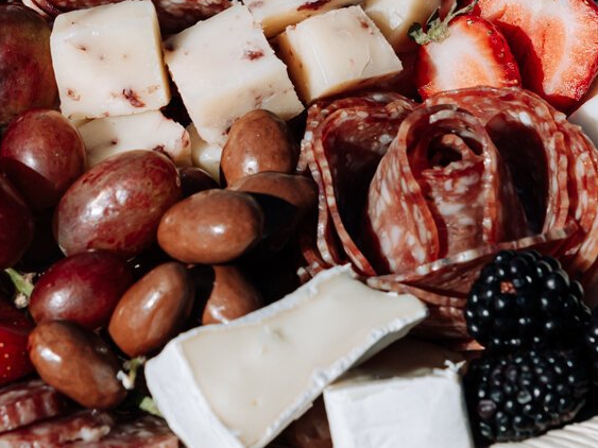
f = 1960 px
- What's the distance to the soft white cheese block located at (271, 365) from the camera position?
- 40.8 centimeters
- Kindly provide the distance between the sliced cured meat located at (38, 436) and the soft white cheese block located at (271, 365).
- 5.1 centimeters
- wondering how long the soft white cheese block located at (271, 365) is
- 5.7 centimeters
- what is distance of the charcuterie platter located at (193, 158) to the camera
- 46.5 centimeters
